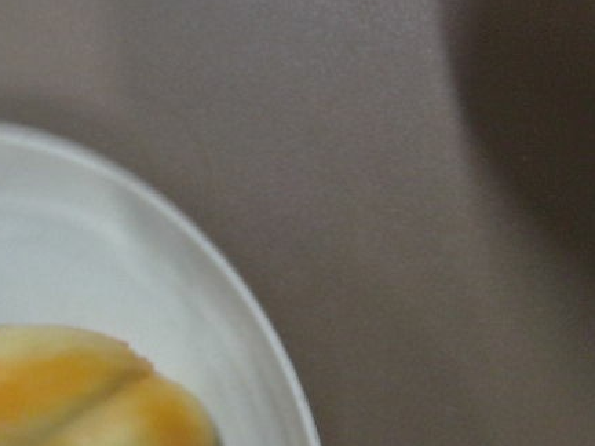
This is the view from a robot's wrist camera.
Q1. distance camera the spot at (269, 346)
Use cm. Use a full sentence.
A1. Along the camera's viewing axis, the spot at (269, 346) is 16.2 cm out.

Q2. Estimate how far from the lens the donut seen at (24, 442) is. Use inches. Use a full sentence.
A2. The donut seen at (24, 442) has a depth from the camera of 5.8 in.

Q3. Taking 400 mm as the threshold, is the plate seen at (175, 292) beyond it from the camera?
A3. no

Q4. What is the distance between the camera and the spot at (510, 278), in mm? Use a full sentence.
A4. The estimated depth of the spot at (510, 278) from the camera is 159 mm.

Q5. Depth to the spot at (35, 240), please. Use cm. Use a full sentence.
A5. The depth of the spot at (35, 240) is 17.2 cm.

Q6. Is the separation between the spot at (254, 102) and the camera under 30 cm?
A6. yes

